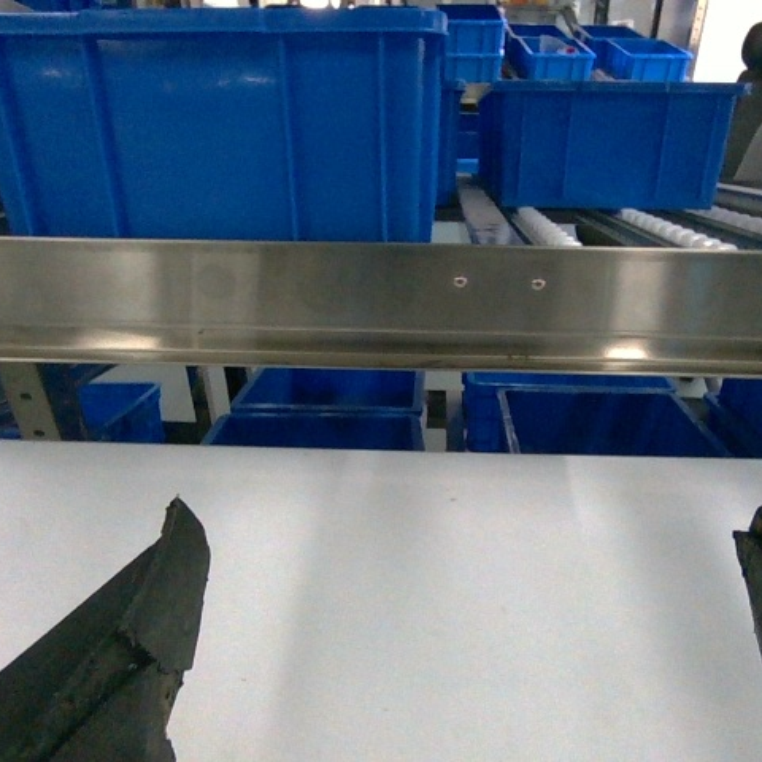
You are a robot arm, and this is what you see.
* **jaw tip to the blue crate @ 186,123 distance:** 17 in
